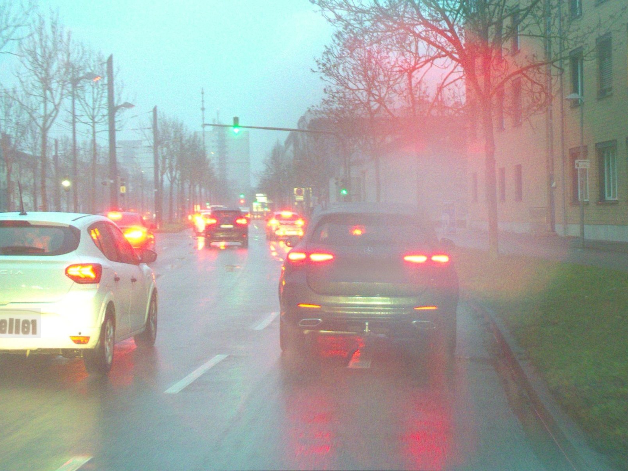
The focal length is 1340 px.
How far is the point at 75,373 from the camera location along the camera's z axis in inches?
444

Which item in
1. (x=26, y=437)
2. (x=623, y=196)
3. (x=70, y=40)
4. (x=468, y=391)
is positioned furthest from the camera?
(x=623, y=196)

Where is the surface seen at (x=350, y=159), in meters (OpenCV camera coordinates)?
(0.36, -0.74, 13.19)

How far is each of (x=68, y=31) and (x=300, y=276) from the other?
31614mm

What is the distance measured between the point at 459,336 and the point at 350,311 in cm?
109

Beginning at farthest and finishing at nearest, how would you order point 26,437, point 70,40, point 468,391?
point 70,40 > point 468,391 > point 26,437

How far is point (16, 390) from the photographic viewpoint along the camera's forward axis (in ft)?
36.7

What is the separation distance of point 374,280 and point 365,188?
2.95ft

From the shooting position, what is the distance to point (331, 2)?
30505 millimetres

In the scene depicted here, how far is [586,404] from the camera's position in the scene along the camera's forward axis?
9.84 meters

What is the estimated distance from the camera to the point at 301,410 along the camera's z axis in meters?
13.1

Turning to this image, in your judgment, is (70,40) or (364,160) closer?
(364,160)

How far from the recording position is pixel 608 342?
43.4 ft

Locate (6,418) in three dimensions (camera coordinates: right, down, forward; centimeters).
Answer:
(-254, 150, 1113)

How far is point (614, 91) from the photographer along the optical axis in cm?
4570

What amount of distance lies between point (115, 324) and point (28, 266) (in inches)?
34.1

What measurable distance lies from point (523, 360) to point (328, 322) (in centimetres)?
196

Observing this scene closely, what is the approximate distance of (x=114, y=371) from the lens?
11.3m

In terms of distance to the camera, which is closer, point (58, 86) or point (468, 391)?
point (468, 391)

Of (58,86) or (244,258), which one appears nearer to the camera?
(244,258)

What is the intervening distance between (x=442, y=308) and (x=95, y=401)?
11.8ft

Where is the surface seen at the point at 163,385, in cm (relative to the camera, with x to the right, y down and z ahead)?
(-128, 126, 1144)

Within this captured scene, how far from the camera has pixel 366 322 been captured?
42.9 feet
